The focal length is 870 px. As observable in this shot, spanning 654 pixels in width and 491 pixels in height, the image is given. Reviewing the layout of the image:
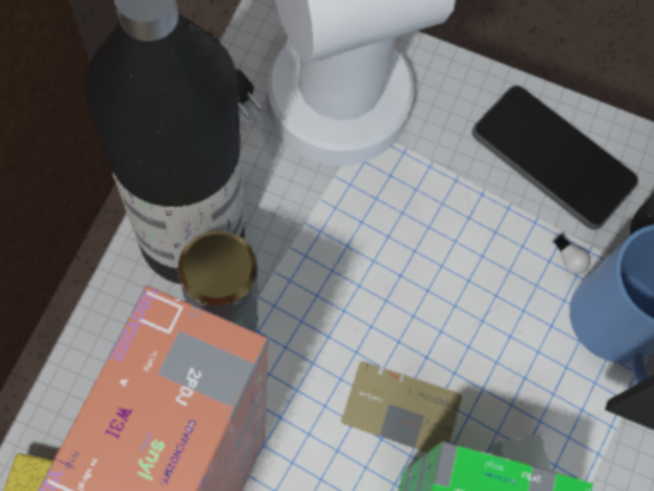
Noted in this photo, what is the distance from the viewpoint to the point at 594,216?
2.456 ft

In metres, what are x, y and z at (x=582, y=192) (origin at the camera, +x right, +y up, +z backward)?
(0.220, 0.045, -0.756)

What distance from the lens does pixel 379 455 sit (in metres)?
0.665

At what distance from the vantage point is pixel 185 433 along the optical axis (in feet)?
1.212

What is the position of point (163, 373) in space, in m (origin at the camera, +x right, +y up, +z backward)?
(-0.072, -0.057, -0.379)

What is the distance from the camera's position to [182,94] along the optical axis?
47.5cm

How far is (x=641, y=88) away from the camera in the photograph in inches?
61.62

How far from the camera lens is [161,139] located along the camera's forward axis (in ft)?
1.601

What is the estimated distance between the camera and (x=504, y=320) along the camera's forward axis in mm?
714

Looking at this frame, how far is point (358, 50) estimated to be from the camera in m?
0.641

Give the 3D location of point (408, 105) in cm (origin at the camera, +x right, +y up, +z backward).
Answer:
(6.8, 11.8, -74.3)

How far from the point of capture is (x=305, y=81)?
709 mm
